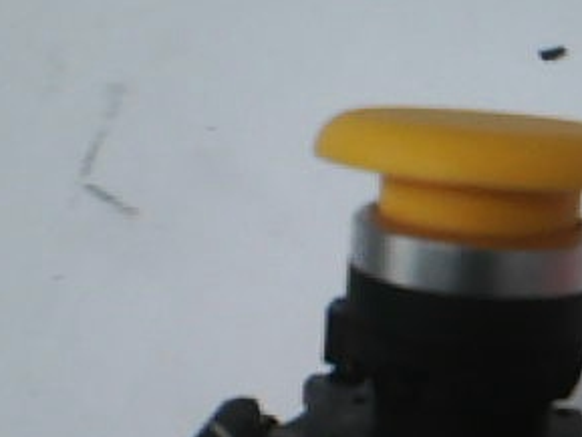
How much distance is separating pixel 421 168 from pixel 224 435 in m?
0.033

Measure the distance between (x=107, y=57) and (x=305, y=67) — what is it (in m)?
0.054

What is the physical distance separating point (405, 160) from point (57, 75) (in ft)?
0.600

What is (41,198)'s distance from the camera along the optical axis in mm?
263

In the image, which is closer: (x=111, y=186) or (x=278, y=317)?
(x=278, y=317)

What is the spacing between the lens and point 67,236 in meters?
0.260

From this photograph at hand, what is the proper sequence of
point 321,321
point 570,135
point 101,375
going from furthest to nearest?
point 101,375 → point 321,321 → point 570,135

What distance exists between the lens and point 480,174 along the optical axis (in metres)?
0.096

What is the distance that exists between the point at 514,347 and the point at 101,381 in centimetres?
17.0

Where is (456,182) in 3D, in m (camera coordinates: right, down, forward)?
(0.016, -0.004, 0.097)

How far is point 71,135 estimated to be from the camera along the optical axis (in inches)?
10.29

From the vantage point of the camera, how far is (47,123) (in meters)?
0.264

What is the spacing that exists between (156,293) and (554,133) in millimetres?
164

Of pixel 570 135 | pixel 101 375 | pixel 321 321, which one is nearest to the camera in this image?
pixel 570 135

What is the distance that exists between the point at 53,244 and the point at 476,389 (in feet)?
0.587

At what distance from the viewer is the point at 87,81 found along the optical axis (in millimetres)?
261

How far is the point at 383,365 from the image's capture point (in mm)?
104

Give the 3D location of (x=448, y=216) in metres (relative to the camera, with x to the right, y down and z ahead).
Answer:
(0.016, 0.000, 0.100)

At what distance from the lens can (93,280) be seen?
0.839ft

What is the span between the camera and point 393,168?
10.0cm

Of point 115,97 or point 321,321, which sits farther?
point 115,97

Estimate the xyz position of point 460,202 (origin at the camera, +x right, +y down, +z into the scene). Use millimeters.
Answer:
(17, -2, 100)

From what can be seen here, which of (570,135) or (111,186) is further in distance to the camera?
(111,186)
